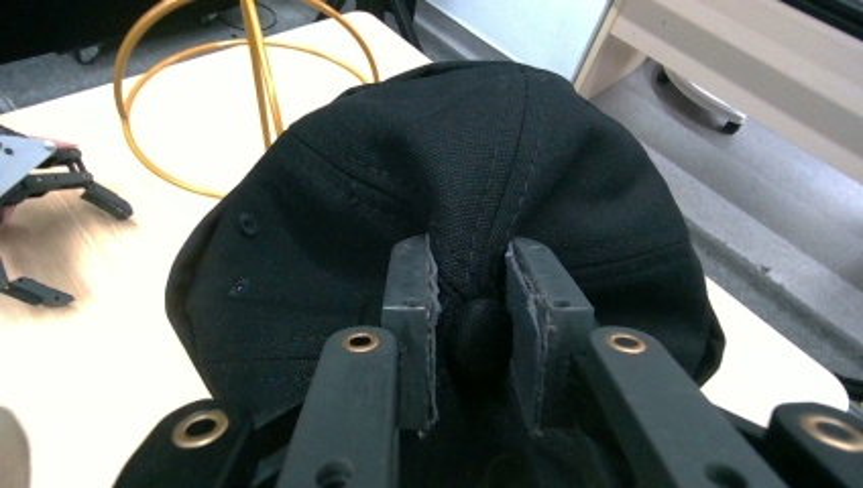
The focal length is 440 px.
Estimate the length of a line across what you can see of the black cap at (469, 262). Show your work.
Physical size ≈ 16.1 cm
Edge pixels: (213, 391), (653, 171)
Apparent size = sqrt((653 - 213)^2 + (391 - 171)^2) = 492 px
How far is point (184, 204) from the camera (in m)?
0.45
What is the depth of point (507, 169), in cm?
12.2
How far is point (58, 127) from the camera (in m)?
0.48
